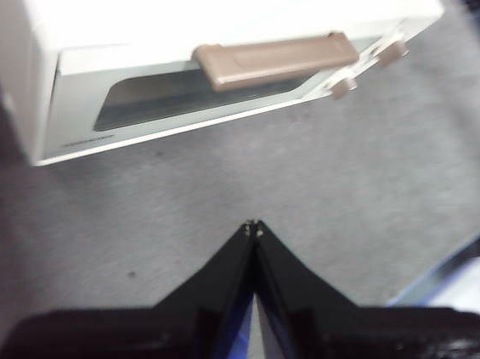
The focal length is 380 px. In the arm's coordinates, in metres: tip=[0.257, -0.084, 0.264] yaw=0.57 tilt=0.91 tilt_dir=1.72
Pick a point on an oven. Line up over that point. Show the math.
Oven: pixel (188, 3)
Where the gripper would land: (114, 308)
Error right in the image ≈ -0.016 m (measured parallel to the ground, though from here the point appears right of the landing spot)
Error up in the image ≈ 0.145 m
Image right, in the arm's axes = (cos(yaw), sin(yaw)) = (cos(0.57), sin(0.57)) = (0.842, 0.540)
Image up, in the arm's axes = (-sin(yaw), cos(yaw)) = (-0.540, 0.842)
Move = error right * image right + error up * image up = -0.016 * (0.842, 0.540) + 0.145 * (-0.540, 0.842) = (-0.092, 0.113) m
New position = tip + move = (0.257, -0.084) + (-0.092, 0.113) = (0.165, 0.029) m
Distance to move = sqrt((-0.092)^2 + 0.113^2) = 0.146 m
Lined up before the move (within 0.02 m)? 0.146 >= 0.02, so no
